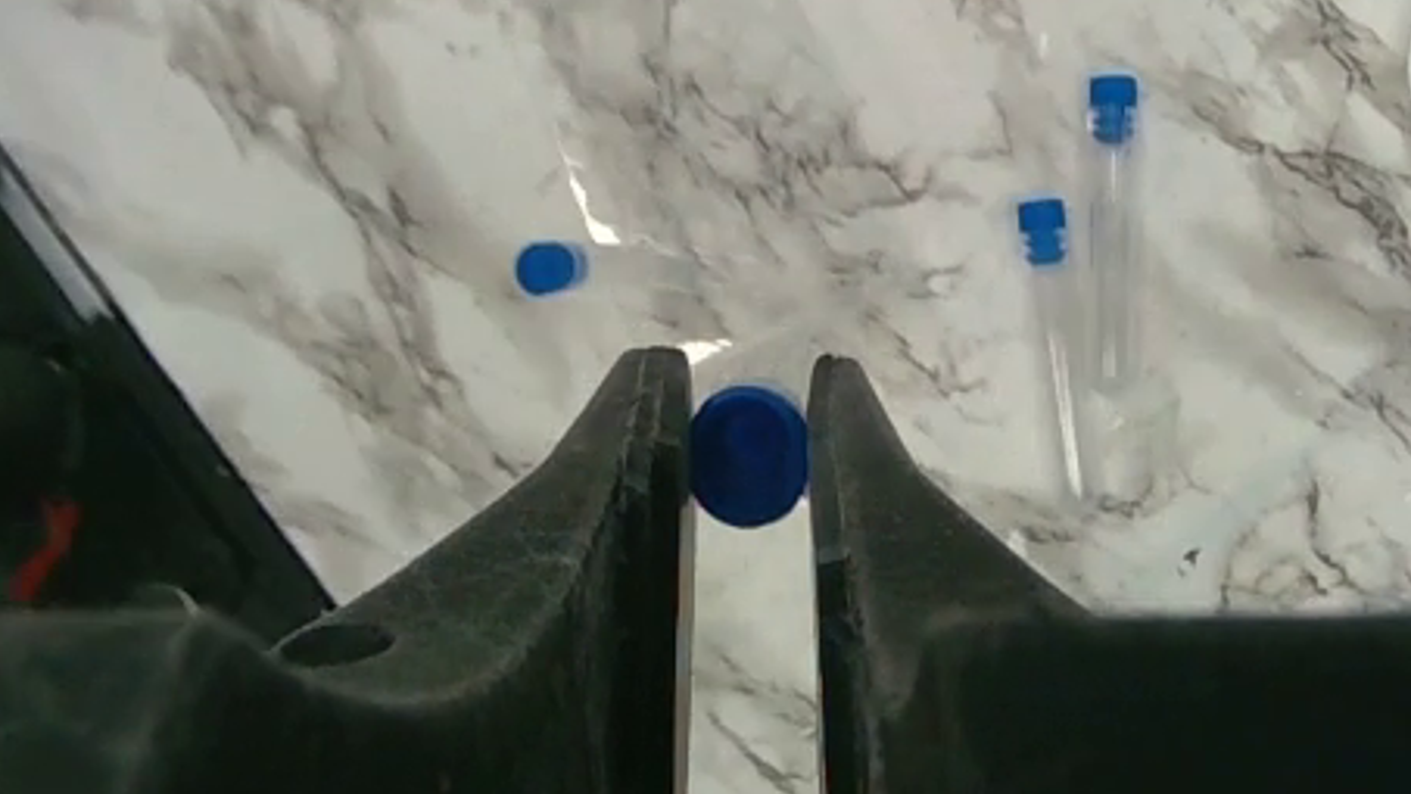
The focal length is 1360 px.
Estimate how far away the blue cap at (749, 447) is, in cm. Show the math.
Real size ≈ 1.4 cm
Edges: (749, 384), (749, 527)
Size in pixels = 527 - 384 = 143 px
Depth = focal length · real size / size in pixels = 1360 · 1.4 / 143 = 13.3 cm
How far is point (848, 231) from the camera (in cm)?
38.6
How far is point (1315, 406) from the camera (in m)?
0.348
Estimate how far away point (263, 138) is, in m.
0.444
